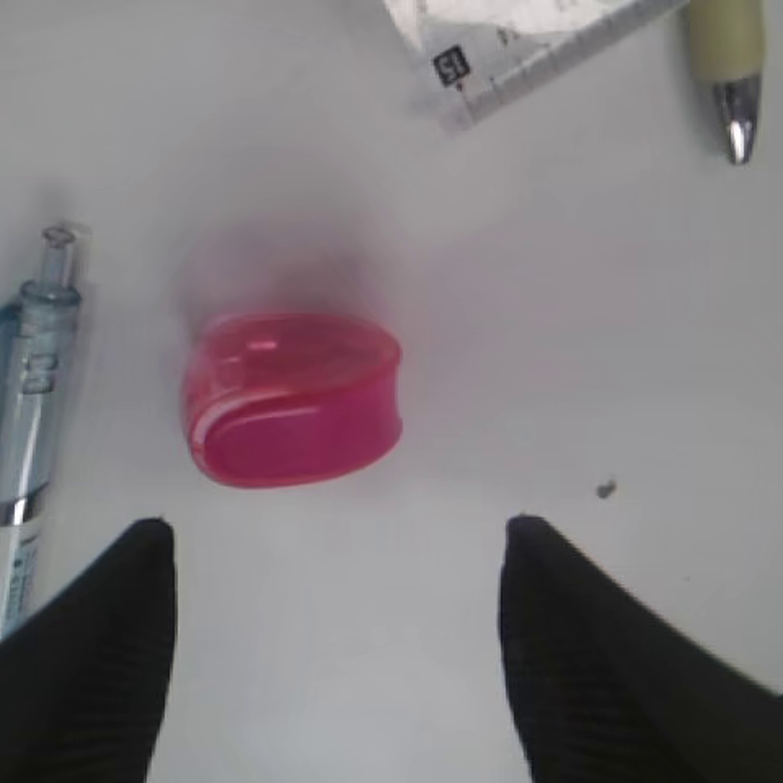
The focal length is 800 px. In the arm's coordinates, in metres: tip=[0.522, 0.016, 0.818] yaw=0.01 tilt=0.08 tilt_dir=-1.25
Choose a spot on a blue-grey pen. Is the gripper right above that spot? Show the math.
Blue-grey pen: pixel (28, 349)
Spot straight below the gripper: (337, 497)
Gap right in the image ≈ -0.057 m
Gap up in the image ≈ 0.019 m
Image right, in the arm's axes = (cos(yaw), sin(yaw)) = (cos(0.01), sin(0.01)) = (1.000, 0.010)
Image up, in the arm's axes = (-sin(yaw), cos(yaw)) = (-0.010, 1.000)
Move = gap right * image right + gap up * image up = -0.057 * (1.000, 0.010) + 0.019 * (-0.010, 1.000) = (-0.057, 0.018) m
Target = tip + move = (0.522, 0.016) + (-0.057, 0.018) = (0.465, 0.034) m
Distance to move = sqrt((-0.057)^2 + 0.018^2) = 0.060 m
Lined up (within 0.02 m)? 0.060 >= 0.02, so no
